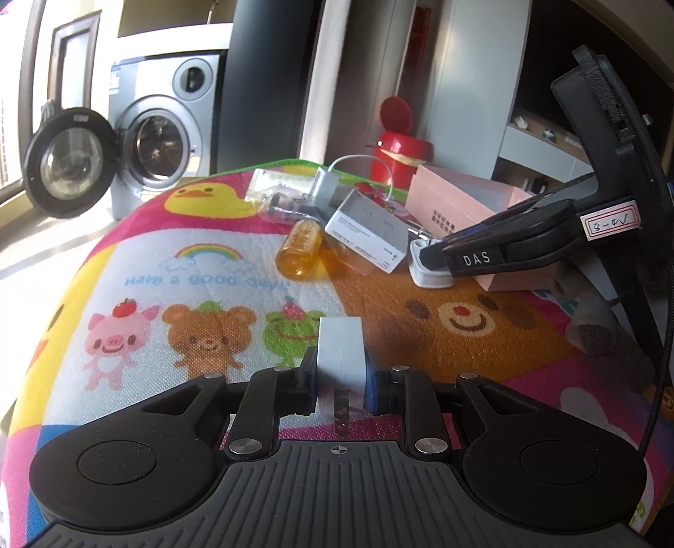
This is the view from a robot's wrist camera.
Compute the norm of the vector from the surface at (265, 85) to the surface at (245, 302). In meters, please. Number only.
1.143
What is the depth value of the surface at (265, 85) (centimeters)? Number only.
102.9
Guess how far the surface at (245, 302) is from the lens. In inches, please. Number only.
7.9
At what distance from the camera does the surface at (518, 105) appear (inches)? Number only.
54.9
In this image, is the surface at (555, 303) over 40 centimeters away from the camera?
no
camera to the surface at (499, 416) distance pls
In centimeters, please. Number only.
6.7
